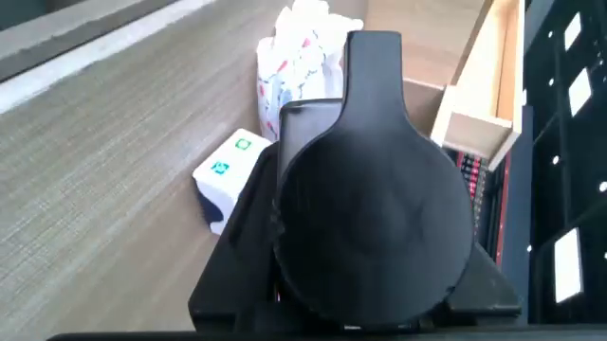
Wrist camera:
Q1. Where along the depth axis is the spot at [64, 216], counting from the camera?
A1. 23.1 cm

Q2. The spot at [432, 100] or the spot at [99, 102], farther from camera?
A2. the spot at [432, 100]

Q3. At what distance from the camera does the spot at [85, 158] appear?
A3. 23.1 cm

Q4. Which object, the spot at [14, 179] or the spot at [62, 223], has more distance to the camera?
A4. the spot at [62, 223]

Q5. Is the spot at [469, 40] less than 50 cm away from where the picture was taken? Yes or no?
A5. no

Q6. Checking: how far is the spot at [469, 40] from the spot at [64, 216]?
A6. 79.8 cm

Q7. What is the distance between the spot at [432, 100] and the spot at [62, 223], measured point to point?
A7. 79.8 cm

